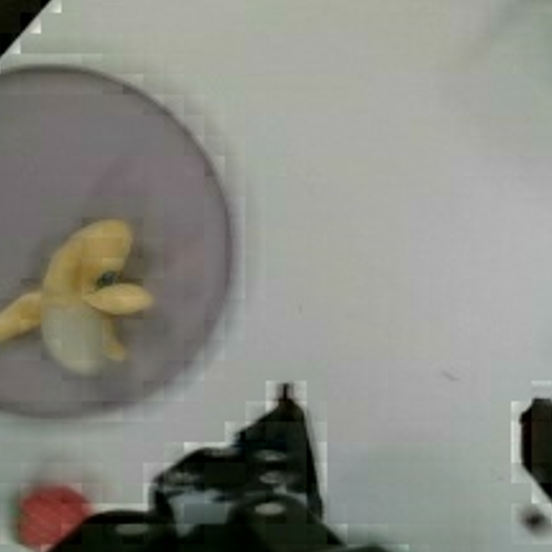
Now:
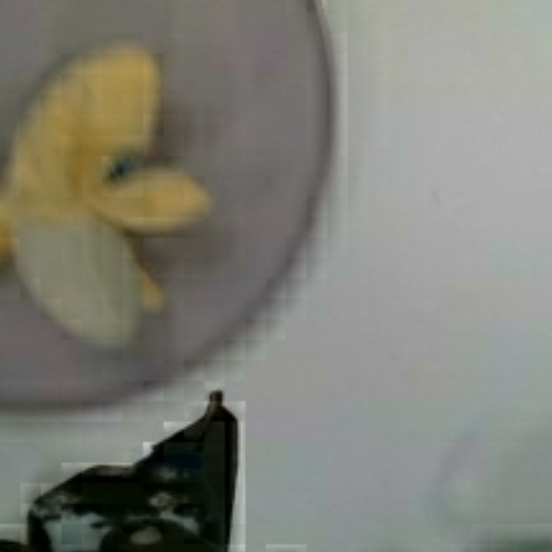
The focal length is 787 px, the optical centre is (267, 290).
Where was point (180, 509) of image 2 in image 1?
on the gripper
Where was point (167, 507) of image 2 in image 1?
on the gripper
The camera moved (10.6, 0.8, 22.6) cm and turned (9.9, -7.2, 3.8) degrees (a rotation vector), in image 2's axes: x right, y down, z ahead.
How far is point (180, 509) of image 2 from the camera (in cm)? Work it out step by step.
Match in image 1: it moves with the camera, so can't triangulate
Depth by eye ≈ 11.0 cm
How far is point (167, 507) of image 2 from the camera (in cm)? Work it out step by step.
Match in image 1: it moves with the camera, so can't triangulate
Depth by eye ≈ 11.2 cm
